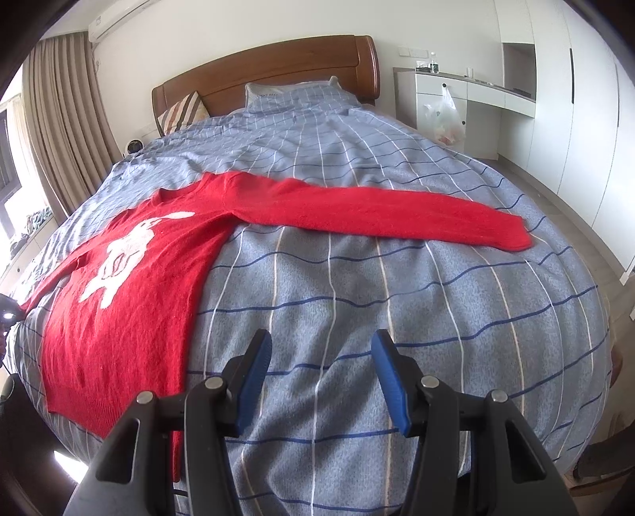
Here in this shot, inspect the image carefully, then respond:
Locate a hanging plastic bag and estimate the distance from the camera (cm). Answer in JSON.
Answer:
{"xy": [444, 119], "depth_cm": 124.8}

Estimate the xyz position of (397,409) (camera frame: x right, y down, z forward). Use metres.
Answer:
(0.026, 0.046, 0.070)

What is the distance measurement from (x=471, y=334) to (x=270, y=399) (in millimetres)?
145

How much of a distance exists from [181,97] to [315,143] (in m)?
1.733

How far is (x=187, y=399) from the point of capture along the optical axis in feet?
0.205

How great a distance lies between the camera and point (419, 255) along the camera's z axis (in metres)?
0.214

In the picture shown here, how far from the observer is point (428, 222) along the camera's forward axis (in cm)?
23.4

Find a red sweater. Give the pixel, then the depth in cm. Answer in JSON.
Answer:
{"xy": [131, 285], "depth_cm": 21.9}

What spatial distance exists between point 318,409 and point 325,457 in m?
0.032

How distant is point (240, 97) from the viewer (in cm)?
139.5

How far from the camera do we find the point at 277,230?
25.9cm

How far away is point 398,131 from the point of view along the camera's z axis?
0.484 meters

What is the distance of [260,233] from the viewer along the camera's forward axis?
10.19 inches

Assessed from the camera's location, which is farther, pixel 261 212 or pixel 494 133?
pixel 494 133

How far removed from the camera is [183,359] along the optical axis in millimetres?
162

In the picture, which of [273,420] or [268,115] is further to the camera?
[268,115]

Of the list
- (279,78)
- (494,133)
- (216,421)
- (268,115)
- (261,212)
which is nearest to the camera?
(216,421)

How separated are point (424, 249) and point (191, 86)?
2098 millimetres

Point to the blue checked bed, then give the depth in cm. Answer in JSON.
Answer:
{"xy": [357, 317], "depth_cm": 17.4}

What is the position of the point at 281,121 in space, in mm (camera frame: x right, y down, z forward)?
(-177, -698, 958)

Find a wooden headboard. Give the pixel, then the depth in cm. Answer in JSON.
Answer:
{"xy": [269, 75], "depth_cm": 130.4}
